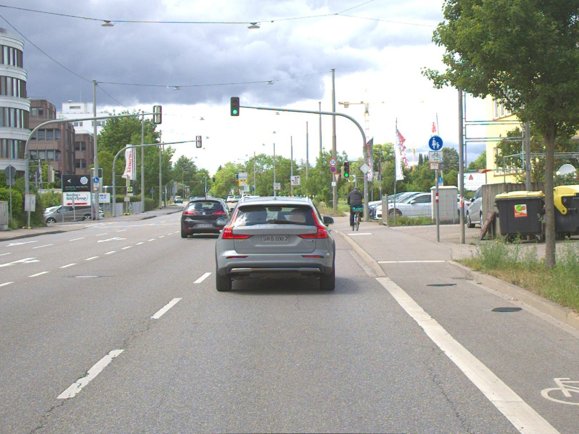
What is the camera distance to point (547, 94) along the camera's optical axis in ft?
68.8

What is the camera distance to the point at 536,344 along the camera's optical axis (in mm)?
12486

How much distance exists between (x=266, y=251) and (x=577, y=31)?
7.04 metres

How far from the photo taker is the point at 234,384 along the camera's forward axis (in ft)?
32.0

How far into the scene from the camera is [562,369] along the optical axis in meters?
10.7

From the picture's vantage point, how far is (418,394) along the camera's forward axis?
368 inches

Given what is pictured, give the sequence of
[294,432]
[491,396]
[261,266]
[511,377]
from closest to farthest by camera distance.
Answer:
[294,432], [491,396], [511,377], [261,266]

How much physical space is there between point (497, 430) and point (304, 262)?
32.9ft

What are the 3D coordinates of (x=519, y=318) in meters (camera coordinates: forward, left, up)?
(15.03, -2.79, -1.22)

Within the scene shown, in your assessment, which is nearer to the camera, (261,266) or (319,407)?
(319,407)

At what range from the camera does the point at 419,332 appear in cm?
1344

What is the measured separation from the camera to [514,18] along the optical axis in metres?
20.3

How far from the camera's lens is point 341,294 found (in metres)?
18.6

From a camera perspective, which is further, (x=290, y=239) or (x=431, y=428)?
(x=290, y=239)

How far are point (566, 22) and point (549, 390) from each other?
40.3 feet

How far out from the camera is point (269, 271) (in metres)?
17.9

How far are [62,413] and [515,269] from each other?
13834 mm

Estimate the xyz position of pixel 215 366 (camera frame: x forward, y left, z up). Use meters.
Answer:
(10.79, 0.64, -1.29)

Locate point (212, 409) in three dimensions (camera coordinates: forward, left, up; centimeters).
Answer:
(864, 54, -133)

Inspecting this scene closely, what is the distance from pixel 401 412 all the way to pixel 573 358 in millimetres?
3443

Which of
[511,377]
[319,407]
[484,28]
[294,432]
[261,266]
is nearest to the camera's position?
[294,432]

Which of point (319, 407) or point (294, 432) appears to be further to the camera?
point (319, 407)

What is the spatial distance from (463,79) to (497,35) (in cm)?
187
